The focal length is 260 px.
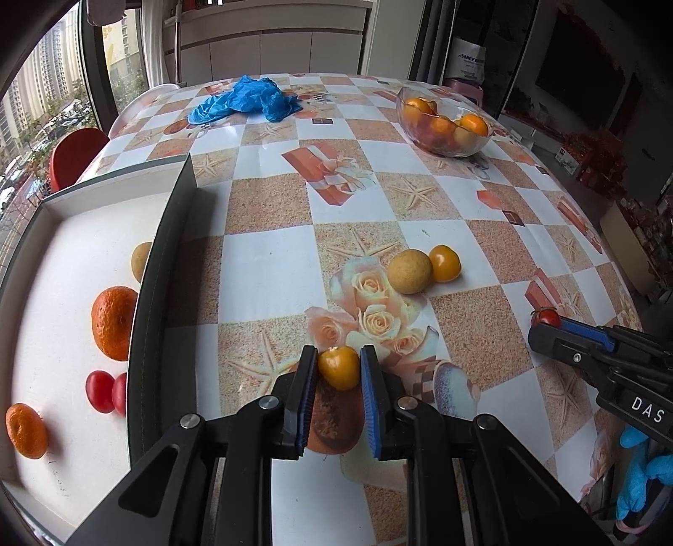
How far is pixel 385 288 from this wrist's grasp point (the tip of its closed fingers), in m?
0.050

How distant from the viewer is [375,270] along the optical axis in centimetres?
16.0

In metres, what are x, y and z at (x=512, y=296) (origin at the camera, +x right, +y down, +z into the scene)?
(0.128, 0.007, 0.160)

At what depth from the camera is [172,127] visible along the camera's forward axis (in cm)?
25.8

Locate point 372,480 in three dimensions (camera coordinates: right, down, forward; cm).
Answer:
(1.6, 9.2, 9.8)

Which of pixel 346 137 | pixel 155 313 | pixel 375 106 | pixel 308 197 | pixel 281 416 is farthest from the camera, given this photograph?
pixel 375 106

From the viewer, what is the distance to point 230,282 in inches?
5.70

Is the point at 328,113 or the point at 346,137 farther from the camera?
the point at 328,113

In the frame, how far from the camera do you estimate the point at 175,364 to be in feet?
0.378

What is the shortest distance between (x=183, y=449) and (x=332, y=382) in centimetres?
7.5

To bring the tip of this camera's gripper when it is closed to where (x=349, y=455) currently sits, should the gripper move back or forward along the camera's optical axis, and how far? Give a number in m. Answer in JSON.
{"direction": "back", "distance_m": 0.027}

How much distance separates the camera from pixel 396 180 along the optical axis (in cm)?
21.5

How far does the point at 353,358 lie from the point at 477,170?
272 mm

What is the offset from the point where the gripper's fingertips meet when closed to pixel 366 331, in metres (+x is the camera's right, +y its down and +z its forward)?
(0.015, -0.011, 0.008)

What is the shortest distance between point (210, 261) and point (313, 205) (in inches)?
3.31

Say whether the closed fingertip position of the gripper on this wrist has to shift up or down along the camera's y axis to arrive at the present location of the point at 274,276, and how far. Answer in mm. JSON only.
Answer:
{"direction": "up", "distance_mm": 41}

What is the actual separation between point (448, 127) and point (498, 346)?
0.215m

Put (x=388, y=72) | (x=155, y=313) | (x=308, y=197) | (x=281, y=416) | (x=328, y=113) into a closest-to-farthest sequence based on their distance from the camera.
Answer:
(x=281, y=416), (x=155, y=313), (x=308, y=197), (x=328, y=113), (x=388, y=72)

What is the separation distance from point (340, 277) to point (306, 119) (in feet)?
0.774

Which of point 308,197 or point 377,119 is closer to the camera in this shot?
point 308,197

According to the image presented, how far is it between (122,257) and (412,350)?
0.207 metres

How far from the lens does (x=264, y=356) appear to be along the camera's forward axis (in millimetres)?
125

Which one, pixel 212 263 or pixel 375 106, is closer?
pixel 212 263

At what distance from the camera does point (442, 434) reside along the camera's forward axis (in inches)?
2.40

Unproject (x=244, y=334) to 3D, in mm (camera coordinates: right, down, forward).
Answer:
(-50, 25, 130)

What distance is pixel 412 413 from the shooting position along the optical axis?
0.072 metres

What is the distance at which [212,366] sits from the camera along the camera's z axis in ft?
0.387
